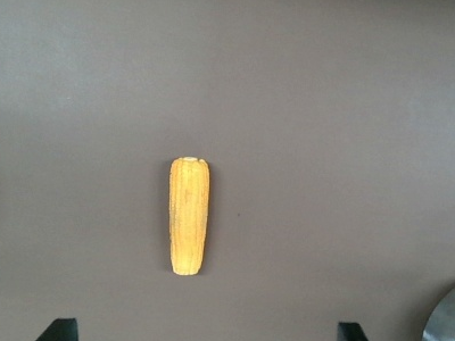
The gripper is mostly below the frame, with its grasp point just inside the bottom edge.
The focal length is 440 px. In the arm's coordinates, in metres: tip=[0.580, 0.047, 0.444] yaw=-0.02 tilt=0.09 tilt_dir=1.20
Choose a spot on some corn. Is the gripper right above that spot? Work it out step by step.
Corn: pixel (188, 173)
Going straight down, the gripper lands at: (220, 204)
Error right in the image ≈ -0.039 m
Error up in the image ≈ 0.045 m
Image right, in the arm's axes = (cos(yaw), sin(yaw)) = (cos(-0.02), sin(-0.02)) = (1.000, -0.020)
Image up, in the arm's axes = (-sin(yaw), cos(yaw)) = (0.020, 1.000)
Move = error right × image right + error up × image up = -0.039 × (1.000, -0.020) + 0.045 × (0.020, 1.000) = (-0.038, 0.046) m
New position = tip + move = (0.580, 0.047) + (-0.038, 0.046) = (0.542, 0.093) m
Length of the move = √((-0.038)² + 0.046²) = 0.060 m
Lined up (within 0.02 m)? 0.060 ≥ 0.02, so no
